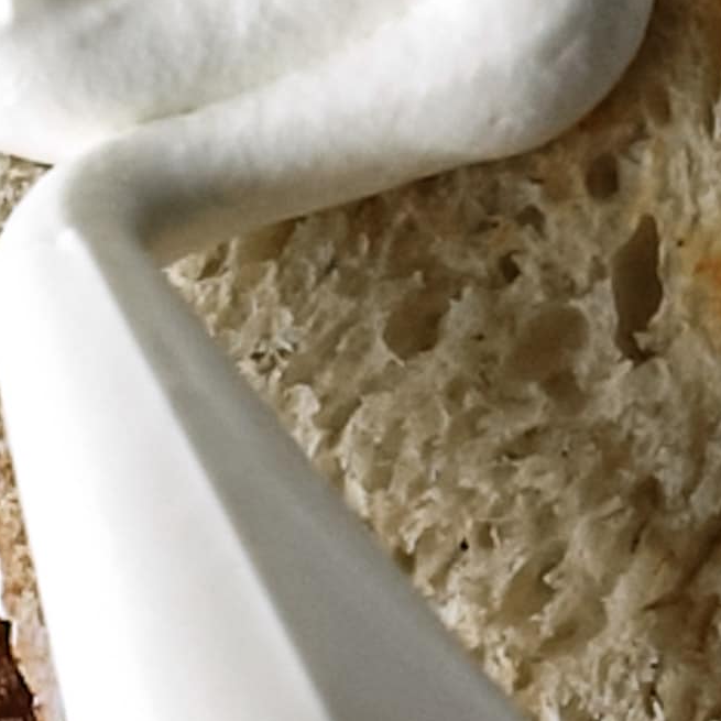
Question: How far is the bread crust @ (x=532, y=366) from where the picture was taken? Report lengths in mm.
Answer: 278

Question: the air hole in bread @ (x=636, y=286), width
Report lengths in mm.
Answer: 4

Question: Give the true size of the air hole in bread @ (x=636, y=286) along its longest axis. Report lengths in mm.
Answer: 12

